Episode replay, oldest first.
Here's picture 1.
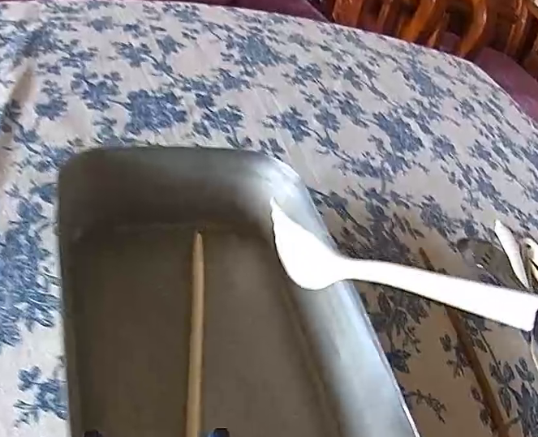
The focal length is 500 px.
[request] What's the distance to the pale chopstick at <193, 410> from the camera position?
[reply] 203 mm
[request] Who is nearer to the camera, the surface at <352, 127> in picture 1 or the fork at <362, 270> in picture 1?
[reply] the fork at <362, 270> in picture 1
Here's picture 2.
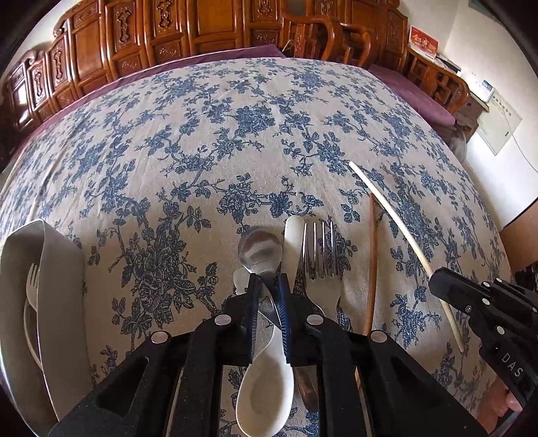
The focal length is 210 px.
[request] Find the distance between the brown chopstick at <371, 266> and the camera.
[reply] 146 mm
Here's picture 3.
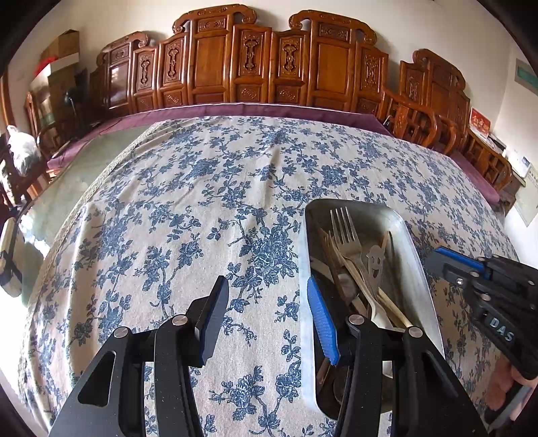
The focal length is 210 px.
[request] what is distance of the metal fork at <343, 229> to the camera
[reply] 218 mm
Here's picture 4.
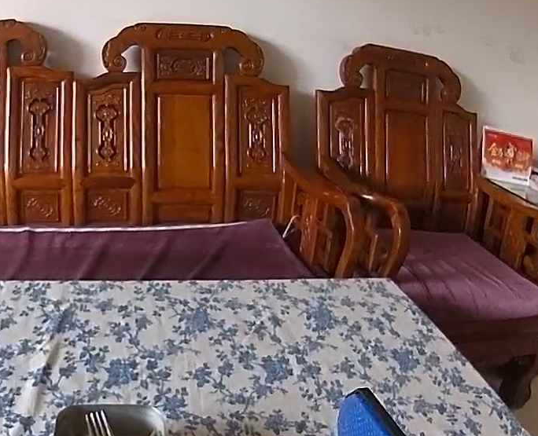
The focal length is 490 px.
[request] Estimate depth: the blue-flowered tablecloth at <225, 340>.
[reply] 755 mm
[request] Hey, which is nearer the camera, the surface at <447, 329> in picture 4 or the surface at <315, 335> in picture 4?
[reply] the surface at <315, 335> in picture 4
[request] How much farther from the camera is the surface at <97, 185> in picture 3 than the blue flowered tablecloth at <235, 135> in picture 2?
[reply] 106 mm
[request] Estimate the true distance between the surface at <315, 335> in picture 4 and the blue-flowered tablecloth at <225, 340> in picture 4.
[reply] 161 mm
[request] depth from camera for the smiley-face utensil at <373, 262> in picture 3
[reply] 189 mm
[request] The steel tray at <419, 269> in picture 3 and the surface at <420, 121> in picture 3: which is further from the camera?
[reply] the surface at <420, 121> in picture 3
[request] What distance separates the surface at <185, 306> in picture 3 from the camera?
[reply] 186 mm
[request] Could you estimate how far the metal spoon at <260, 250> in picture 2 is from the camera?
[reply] 140 mm
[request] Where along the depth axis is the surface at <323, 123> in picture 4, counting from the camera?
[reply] 1650 mm
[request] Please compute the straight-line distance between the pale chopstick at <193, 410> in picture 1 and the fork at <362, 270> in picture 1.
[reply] 99 mm
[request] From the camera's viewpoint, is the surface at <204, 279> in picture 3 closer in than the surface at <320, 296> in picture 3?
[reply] no
